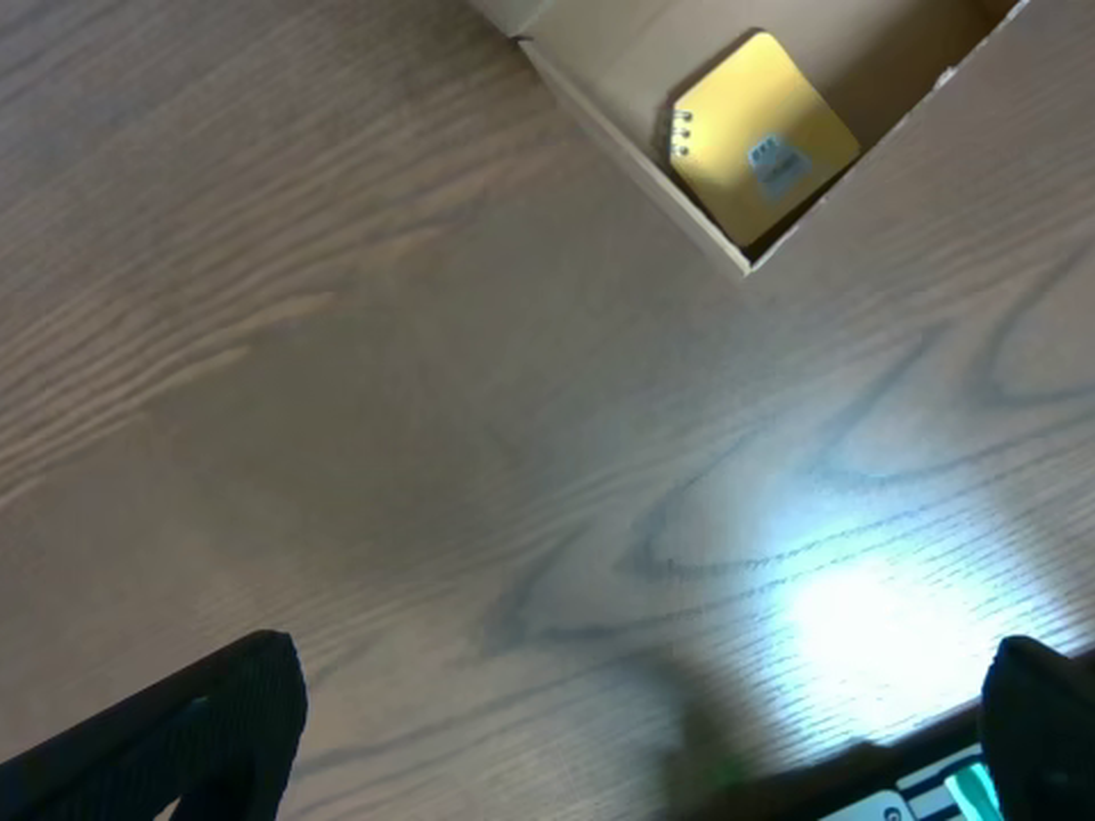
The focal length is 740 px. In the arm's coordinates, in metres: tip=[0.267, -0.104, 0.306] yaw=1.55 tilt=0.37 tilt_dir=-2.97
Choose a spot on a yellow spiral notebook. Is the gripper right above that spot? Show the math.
Yellow spiral notebook: at (763, 144)
Where the gripper would land: (675, 421)
Gap right in the image ≈ 0.043 m
Gap up in the image ≈ 0.145 m
Image right, in the arm's axes = (cos(yaw), sin(yaw)) = (cos(1.55), sin(1.55)) = (0.021, 1.000)
Image up, in the arm's axes = (-sin(yaw), cos(yaw)) = (-1.000, 0.021)
Move = gap right · image right + gap up · image up = 0.043 · (0.021, 1.000) + 0.145 · (-1.000, 0.021) = (-0.144, 0.046) m
Goal = tip + move = (0.267, -0.104) + (-0.144, 0.046) = (0.123, -0.058) m
Distance to move = √((-0.144)² + 0.046²) = 0.151 m
Lined up (within 0.02 m)? 0.151 ≥ 0.02, so no
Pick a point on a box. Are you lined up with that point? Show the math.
Box: at (621, 53)
Where the gripper would land: (675, 421)
Gap right in the image ≈ -0.031 m
Gap up in the image ≈ 0.195 m
Image right, in the arm's axes = (cos(yaw), sin(yaw)) = (cos(1.55), sin(1.55)) = (0.021, 1.000)
Image up, in the arm's axes = (-sin(yaw), cos(yaw)) = (-1.000, 0.021)
Move = gap right · image right + gap up · image up = -0.031 · (0.021, 1.000) + 0.195 · (-1.000, 0.021) = (-0.196, -0.027) m
Goal = tip + move = (0.267, -0.104) + (-0.196, -0.027) = (0.071, -0.131) m
Distance to move = √((-0.196)² + (-0.027)²) = 0.198 m
Lined up (within 0.02 m)? 0.198 ≥ 0.02, so no
